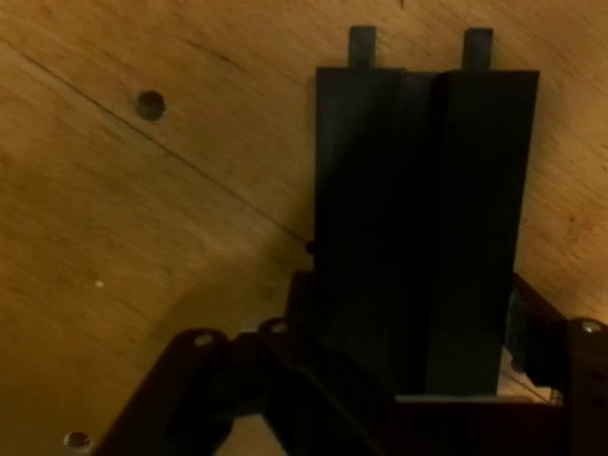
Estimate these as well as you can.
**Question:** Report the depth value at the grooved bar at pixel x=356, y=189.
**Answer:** about 0.143 metres

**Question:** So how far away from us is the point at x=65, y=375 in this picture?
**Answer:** about 0.174 metres

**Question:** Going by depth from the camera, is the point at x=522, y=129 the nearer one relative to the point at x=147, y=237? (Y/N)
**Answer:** Y

